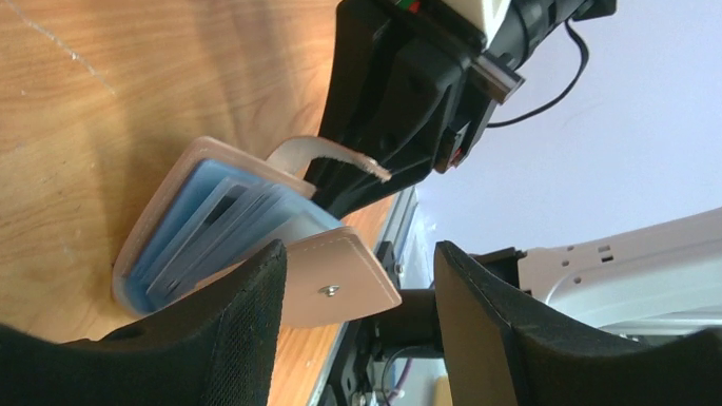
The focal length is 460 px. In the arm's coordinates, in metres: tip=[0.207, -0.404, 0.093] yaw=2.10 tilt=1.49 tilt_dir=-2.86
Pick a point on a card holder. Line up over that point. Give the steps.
Card holder: pixel (189, 240)
Going straight down, the gripper lands at: (216, 260)
Gap right in the picture ≈ -0.009 m
Gap up in the picture ≈ 0.006 m
Picture right, in the arm's axes = (cos(yaw), sin(yaw)) = (cos(2.10), sin(2.10)) = (-0.505, 0.863)
Picture up, in the arm's axes = (-sin(yaw), cos(yaw)) = (-0.863, -0.505)
Move = gap right × picture right + gap up × picture up = -0.009 × (-0.505, 0.863) + 0.006 × (-0.863, -0.505) = (-0.001, -0.011) m
Target = tip + move = (0.207, -0.404) + (-0.001, -0.011) = (0.206, -0.415) m
Length of the move = √((-0.001)² + (-0.011)²) = 0.011 m
Already lined up (within 0.02 m)? 0.011 < 0.02, so yes
